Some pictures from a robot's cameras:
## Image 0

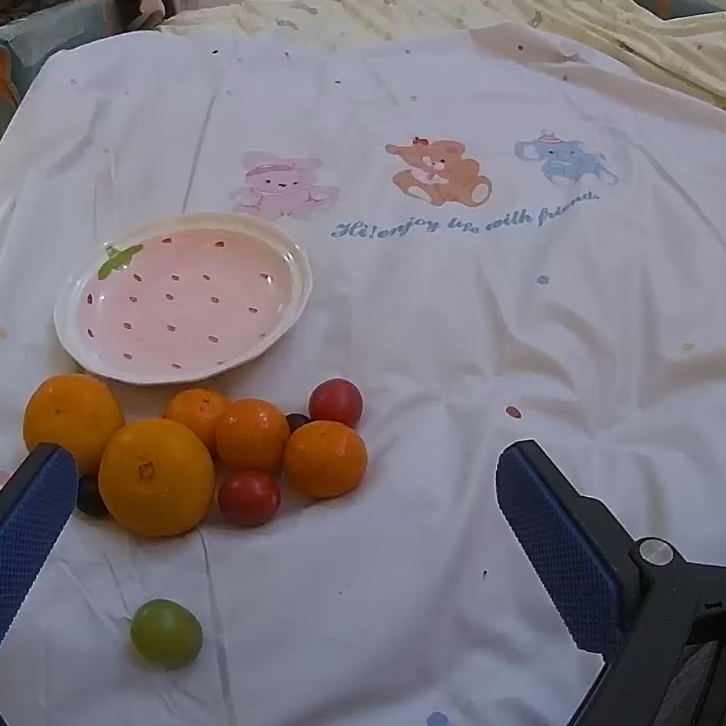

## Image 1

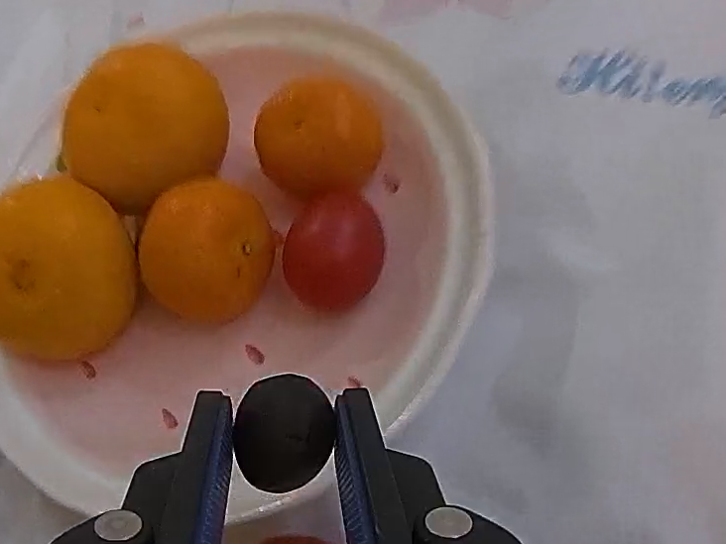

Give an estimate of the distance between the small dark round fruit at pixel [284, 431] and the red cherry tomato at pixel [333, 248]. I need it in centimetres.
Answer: 7.6
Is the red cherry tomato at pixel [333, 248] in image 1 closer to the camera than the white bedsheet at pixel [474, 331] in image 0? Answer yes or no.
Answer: yes
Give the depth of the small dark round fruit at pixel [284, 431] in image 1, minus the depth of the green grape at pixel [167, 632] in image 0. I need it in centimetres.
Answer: -6.1
